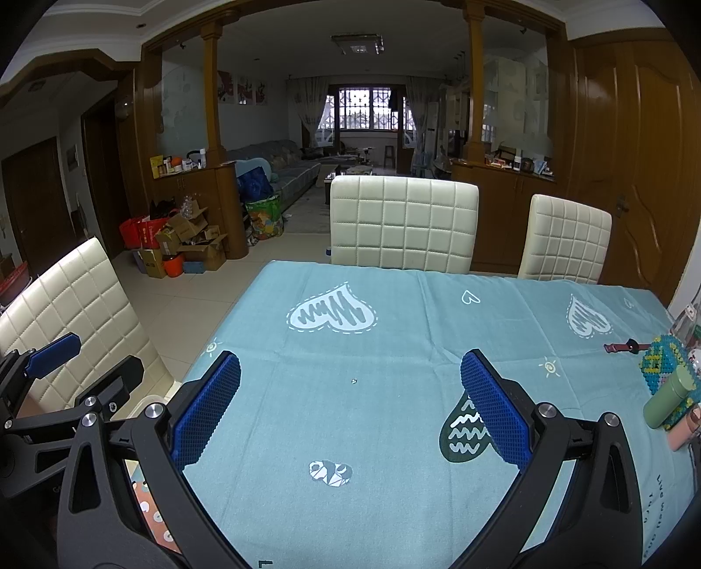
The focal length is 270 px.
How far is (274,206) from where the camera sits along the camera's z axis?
2557 mm

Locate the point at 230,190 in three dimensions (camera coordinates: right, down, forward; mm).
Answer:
(-999, -758, 2023)

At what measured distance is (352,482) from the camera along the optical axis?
24.7 cm

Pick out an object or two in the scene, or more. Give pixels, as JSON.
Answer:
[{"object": "green bottle", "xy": [668, 403]}]

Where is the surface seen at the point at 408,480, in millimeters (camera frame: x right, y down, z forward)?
(68, 232, 245)

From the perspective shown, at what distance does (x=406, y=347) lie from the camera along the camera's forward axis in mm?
431

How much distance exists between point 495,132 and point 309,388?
245.5 cm

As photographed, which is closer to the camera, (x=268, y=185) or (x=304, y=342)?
(x=304, y=342)

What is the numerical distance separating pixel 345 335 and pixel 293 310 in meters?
0.123

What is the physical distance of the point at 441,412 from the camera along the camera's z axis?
0.324 m

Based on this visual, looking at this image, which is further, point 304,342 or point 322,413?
point 304,342

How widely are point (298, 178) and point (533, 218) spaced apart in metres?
3.448

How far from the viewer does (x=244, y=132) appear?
3535mm

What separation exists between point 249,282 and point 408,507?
77.48 inches

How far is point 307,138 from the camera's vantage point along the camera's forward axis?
523.9cm

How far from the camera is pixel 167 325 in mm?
1541

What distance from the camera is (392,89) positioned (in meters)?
4.534

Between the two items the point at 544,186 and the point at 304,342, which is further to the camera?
the point at 544,186
